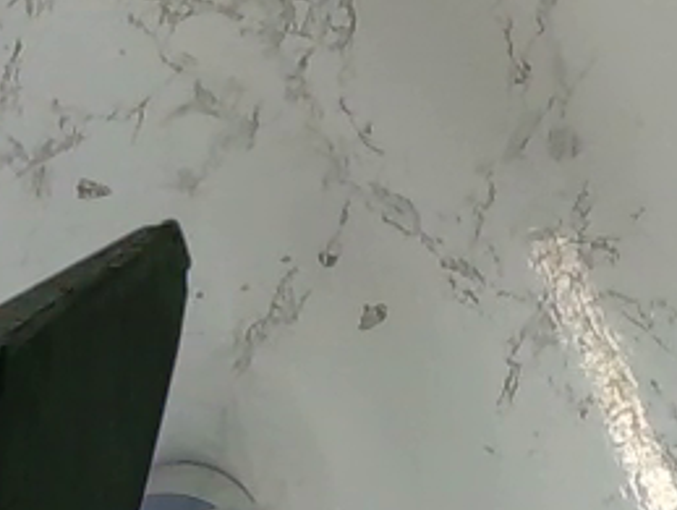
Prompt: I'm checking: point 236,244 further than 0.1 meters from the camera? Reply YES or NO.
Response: YES

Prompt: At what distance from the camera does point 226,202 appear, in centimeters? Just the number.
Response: 36.2

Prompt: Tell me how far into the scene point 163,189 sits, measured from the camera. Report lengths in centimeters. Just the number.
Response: 36.1

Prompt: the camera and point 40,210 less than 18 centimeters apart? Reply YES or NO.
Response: NO

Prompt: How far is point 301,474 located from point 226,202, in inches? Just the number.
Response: 3.7

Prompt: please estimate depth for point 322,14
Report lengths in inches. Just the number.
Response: 14.4

